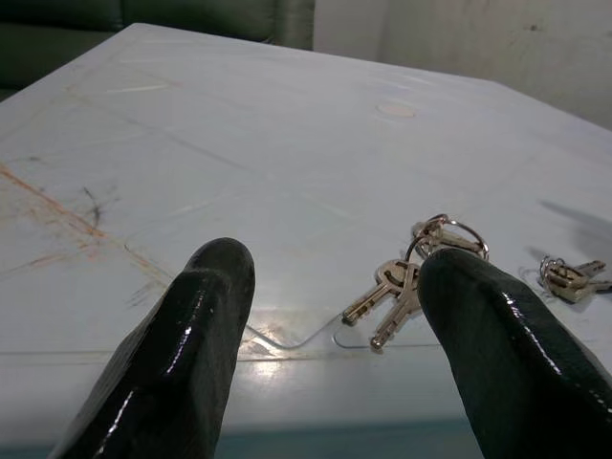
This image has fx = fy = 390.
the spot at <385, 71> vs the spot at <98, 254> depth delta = 55.4 cm.
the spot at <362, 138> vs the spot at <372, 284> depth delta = 18.6 cm.
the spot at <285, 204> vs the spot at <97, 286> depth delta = 8.3 cm.
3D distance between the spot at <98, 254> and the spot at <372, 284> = 13.6 cm.
